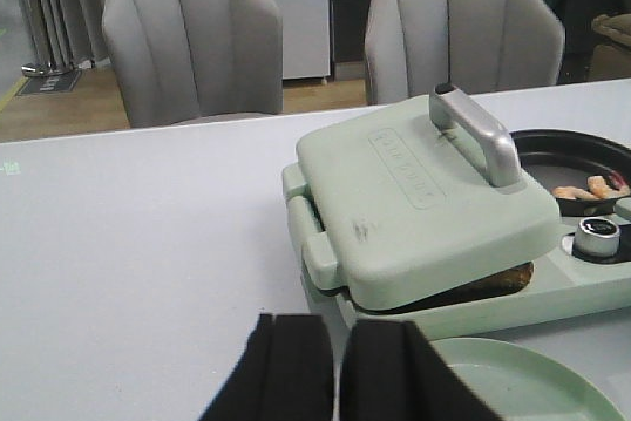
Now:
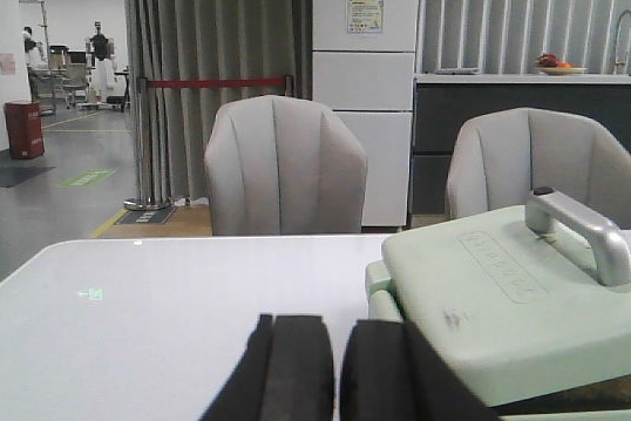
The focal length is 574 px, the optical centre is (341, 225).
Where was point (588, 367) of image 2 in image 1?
[477, 266]
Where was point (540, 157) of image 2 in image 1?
[456, 7]
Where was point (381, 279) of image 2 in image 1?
[297, 185]
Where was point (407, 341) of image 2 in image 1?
on the gripper
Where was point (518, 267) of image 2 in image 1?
[422, 170]
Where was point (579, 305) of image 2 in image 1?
[472, 209]
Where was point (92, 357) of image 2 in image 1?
[21, 281]
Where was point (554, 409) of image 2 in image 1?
[450, 301]
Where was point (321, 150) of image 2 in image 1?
[231, 8]
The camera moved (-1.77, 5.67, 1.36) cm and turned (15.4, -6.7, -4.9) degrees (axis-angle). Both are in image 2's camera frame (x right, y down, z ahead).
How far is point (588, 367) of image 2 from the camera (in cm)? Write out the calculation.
Match in image 1: (477, 266)
Lens distortion: small
Corrected for the turn = (477, 266) rotated by (-15.4, 6.7, 4.9) degrees = (550, 449)
Parallax in y = 449 − 367 = 82 px
Pixels from centre = 449 − 225 = 224 px
Depth = (focal length × move down − pixels from centre × move ahead) / parallax = (574 × 5.67 − 224 × 1.36) / 82 = (3254.58 − 304.64) / 82 = 2949.94 / 82 = 36.0 cm
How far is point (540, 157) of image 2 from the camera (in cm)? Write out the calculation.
Match in image 1: (456, 7)
Lens distortion: small
Corrected for the turn = (456, 7) rotated by (-15.4, 6.7, 4.9) degrees = (530, 180)
Parallax in y = 180 − 157 = 23 px
Pixels from centre = 180 − 225 = -45 px
Depth = (focal length × move down − pixels from centre × move ahead) / parallax = (574 × 5.67 − (-45) × 1.36) / 23 = (3254.58 − (-61.2)) / 23 = 3315.78 / 23 = 144.2 cm
